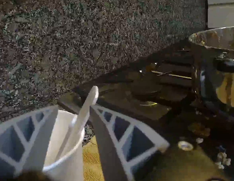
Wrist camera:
Q: Which of the two, pixel column 97, row 11 or pixel column 195, row 40, is further from the camera?
A: Pixel column 97, row 11
Q: How far from pixel column 129, row 55 is pixel column 65, row 71?
A: 27.3 cm
Q: Please report the distance between the lens and pixel column 65, row 71.
A: 51.2 cm
